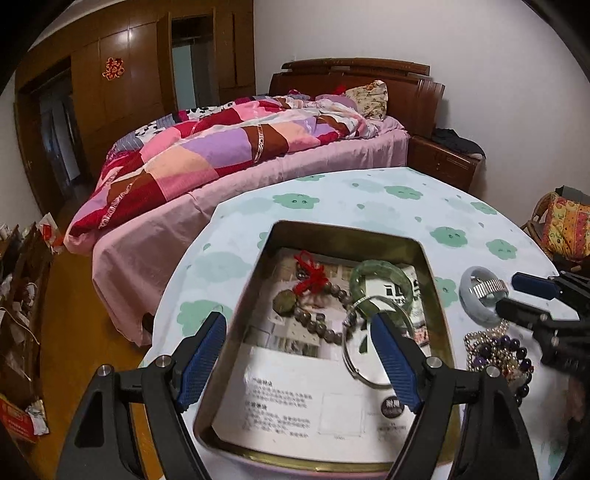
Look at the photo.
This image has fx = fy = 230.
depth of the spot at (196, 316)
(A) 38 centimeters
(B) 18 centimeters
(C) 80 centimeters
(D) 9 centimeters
(B)
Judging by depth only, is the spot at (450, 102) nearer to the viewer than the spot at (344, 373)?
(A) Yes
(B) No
(B)
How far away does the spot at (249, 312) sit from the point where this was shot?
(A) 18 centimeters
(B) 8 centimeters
(A)
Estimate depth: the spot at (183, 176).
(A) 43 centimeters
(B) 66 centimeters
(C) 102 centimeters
(B)
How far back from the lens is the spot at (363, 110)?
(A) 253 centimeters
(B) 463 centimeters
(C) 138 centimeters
(C)
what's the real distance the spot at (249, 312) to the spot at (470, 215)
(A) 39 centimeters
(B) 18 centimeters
(A)
